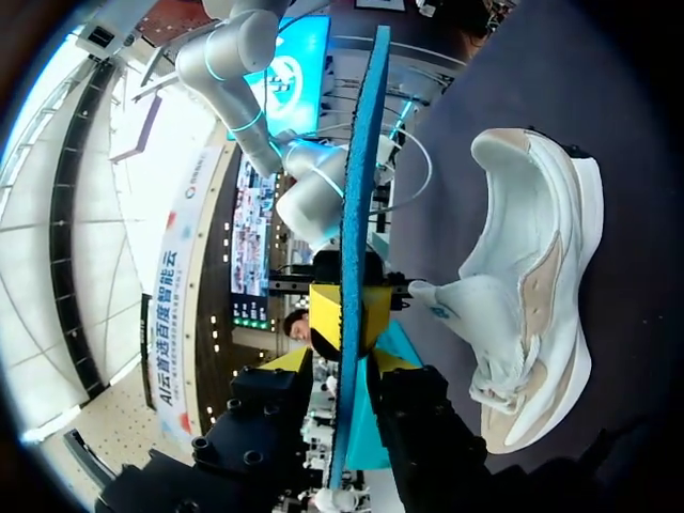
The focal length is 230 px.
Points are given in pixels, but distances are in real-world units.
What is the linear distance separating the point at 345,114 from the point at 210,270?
6.203m

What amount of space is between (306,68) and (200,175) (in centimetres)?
711.7

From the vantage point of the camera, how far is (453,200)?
394 mm

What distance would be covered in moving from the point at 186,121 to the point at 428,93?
21.605ft

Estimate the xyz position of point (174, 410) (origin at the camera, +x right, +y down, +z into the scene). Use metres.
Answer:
(-5.470, 4.939, 4.720)

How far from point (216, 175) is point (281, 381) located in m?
8.145

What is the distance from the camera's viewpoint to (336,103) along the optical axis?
10.763 ft

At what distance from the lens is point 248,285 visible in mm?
7866

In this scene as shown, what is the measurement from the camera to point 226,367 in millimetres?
6898

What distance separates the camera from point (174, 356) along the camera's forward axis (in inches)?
200.68

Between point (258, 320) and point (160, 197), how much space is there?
567.4 cm

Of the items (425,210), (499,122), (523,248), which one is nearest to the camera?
(523,248)

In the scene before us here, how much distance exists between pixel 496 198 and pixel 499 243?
39 millimetres

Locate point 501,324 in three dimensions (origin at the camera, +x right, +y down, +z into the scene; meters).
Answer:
(0.087, 0.033, 0.095)

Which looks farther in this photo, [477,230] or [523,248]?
[477,230]

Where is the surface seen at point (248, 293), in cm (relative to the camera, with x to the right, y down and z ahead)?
(-341.0, 117.4, 792.2)

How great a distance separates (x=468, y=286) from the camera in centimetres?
9.7

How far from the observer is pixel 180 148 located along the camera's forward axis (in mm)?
5049

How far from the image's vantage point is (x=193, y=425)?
188.25 inches

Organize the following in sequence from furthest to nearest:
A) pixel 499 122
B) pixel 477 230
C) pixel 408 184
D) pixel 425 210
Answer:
pixel 408 184 > pixel 425 210 > pixel 477 230 > pixel 499 122

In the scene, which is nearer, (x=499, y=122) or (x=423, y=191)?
(x=499, y=122)

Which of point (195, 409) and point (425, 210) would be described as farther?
point (195, 409)

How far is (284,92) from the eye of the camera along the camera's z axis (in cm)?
115.4
